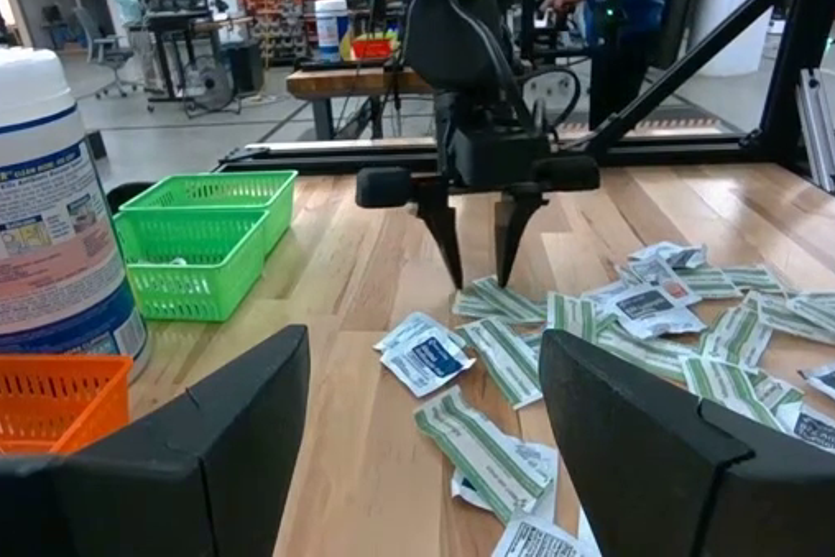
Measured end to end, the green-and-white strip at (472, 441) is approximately 85 mm.
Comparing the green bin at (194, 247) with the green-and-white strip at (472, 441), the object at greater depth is the green bin.
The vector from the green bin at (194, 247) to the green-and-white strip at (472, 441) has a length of 348 mm.
